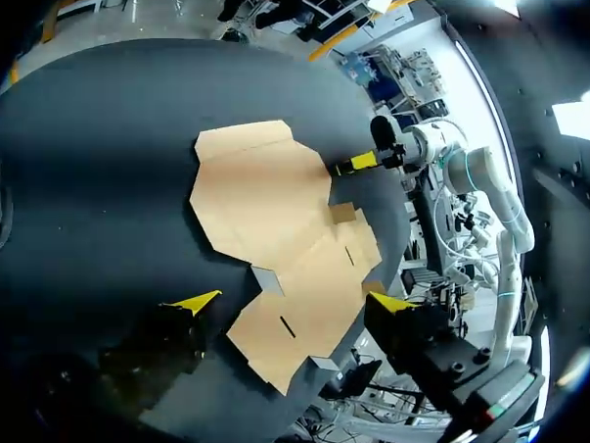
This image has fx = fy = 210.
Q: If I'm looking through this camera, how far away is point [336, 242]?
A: Close to 0.372 m.
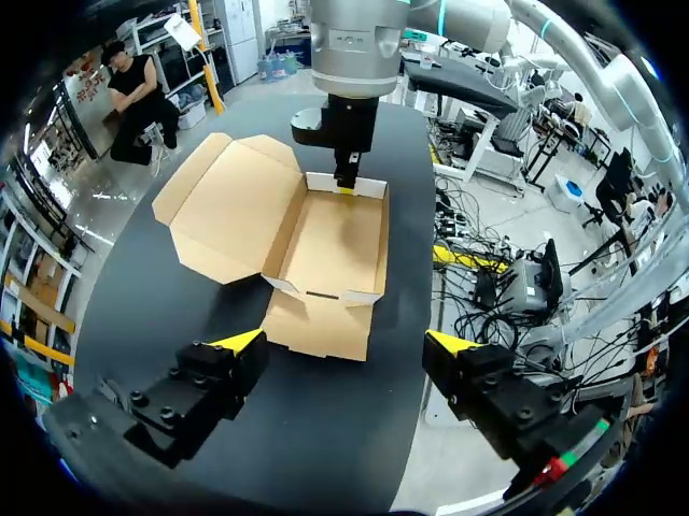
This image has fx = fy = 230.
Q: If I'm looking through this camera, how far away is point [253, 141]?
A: Close to 0.326 m.
